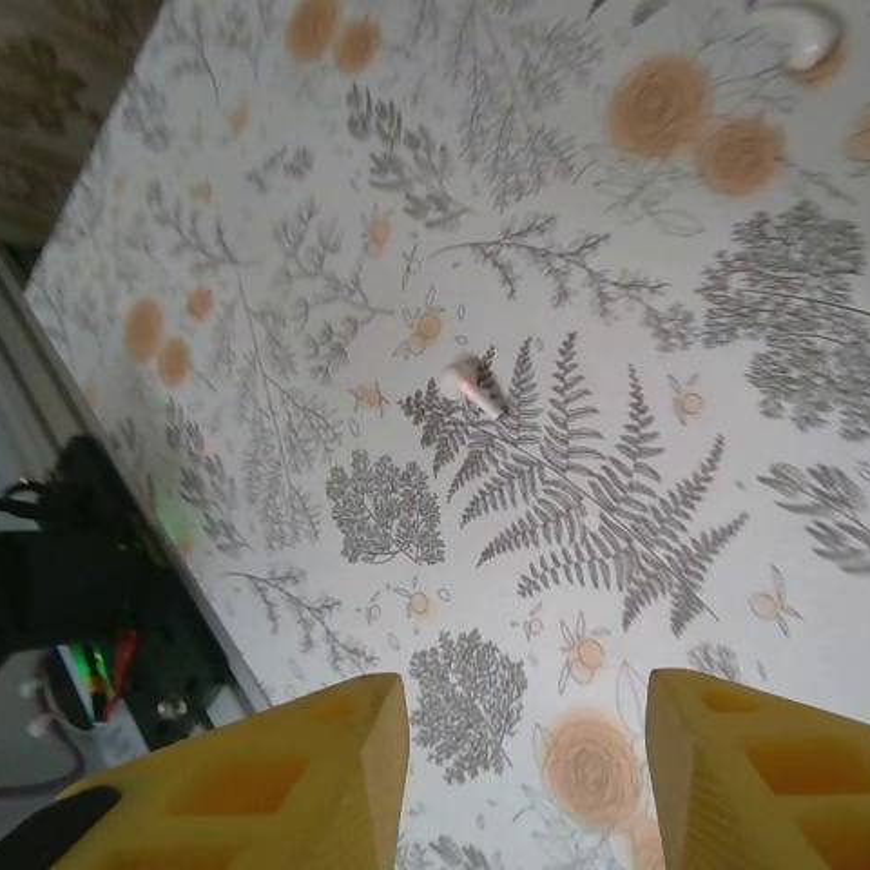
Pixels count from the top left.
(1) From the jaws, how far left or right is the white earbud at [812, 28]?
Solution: Right by 0.102 m.
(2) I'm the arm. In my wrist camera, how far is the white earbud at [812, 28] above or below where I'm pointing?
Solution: Up by 0.097 m.
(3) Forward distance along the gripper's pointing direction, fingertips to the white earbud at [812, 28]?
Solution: Approx. 0.207 m.
